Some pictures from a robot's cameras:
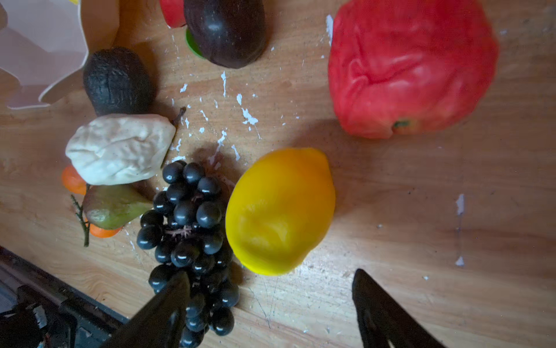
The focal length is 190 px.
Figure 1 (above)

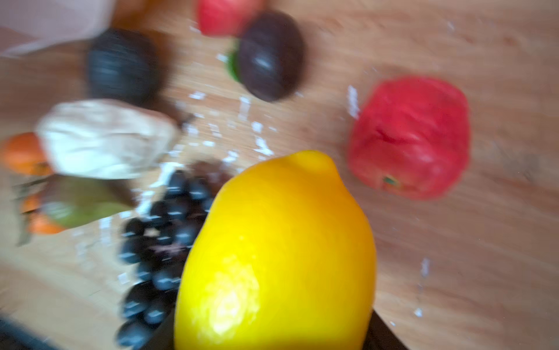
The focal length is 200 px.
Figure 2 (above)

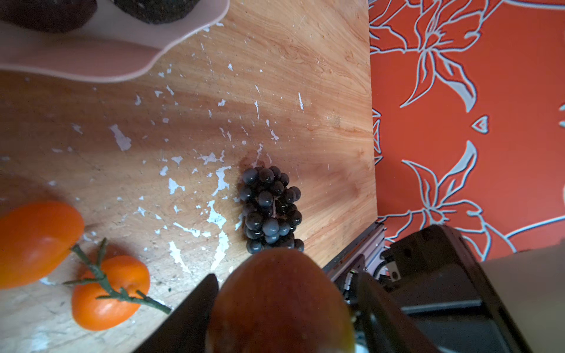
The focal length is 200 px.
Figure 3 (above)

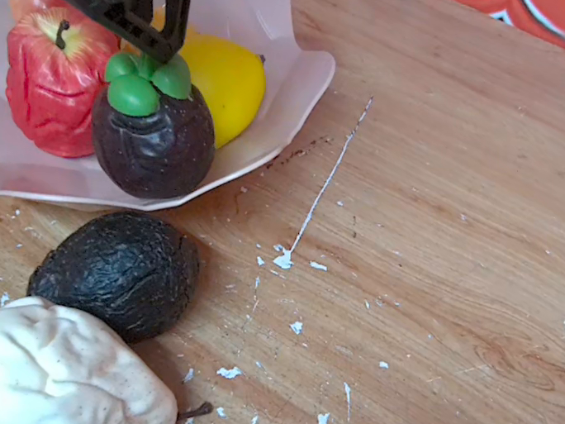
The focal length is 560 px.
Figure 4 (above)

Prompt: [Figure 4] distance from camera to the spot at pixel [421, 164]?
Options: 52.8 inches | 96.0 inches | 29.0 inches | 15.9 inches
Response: 15.9 inches

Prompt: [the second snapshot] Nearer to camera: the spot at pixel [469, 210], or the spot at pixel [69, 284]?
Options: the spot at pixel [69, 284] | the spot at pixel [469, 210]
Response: the spot at pixel [469, 210]

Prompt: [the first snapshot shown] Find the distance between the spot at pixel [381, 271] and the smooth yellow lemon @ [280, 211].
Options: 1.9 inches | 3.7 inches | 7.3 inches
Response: 3.7 inches

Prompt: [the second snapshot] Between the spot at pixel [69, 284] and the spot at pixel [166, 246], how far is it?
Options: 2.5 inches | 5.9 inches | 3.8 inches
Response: 5.9 inches

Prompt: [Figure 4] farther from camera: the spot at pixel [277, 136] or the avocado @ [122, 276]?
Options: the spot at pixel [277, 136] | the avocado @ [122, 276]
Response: the spot at pixel [277, 136]

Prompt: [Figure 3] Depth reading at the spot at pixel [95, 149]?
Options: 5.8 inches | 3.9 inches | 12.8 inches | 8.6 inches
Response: 5.8 inches

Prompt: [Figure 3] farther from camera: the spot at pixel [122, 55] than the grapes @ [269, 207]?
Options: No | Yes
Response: No

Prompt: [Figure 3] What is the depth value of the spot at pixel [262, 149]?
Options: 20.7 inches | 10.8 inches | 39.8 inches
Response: 10.8 inches

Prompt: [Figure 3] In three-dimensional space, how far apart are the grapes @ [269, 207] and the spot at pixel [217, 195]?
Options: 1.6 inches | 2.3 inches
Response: 2.3 inches

